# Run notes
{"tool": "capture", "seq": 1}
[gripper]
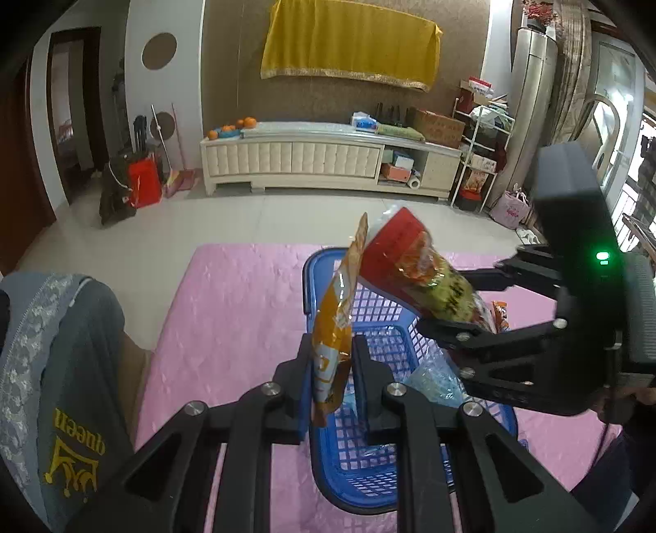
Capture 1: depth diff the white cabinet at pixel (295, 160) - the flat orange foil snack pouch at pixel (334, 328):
122.3 centimeters
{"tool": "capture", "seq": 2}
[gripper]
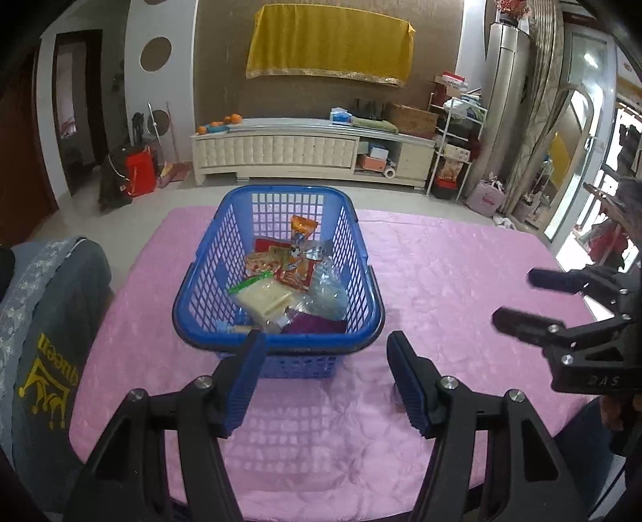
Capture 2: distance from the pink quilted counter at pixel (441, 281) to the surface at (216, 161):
150.2 centimeters
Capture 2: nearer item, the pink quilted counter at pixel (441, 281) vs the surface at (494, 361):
The surface at (494, 361)
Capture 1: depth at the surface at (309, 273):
24.6 centimeters
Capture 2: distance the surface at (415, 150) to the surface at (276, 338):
165.8 centimeters
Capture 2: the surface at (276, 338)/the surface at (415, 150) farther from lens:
The surface at (415, 150)
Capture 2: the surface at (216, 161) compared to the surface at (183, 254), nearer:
The surface at (183, 254)
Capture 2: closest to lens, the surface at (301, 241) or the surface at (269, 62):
The surface at (301, 241)
